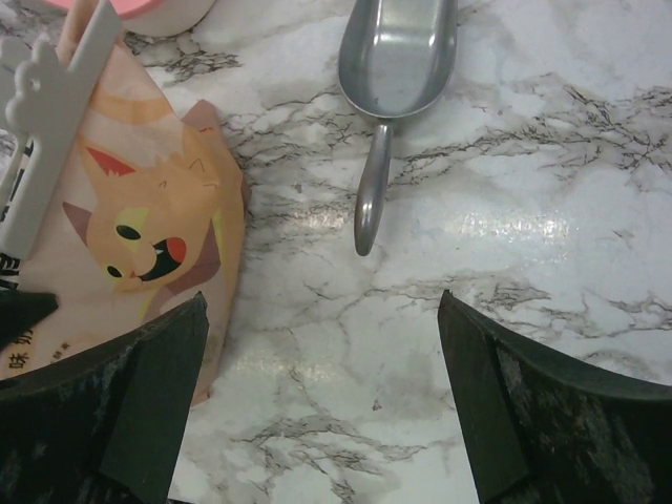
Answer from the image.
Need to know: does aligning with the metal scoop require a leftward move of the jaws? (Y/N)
N
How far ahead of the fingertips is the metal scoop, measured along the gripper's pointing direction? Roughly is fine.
About 25 cm
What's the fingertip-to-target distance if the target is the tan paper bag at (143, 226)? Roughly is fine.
About 15 cm
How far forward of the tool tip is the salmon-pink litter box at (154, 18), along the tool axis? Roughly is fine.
About 25 cm
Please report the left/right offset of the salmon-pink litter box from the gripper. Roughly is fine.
Left 13 cm
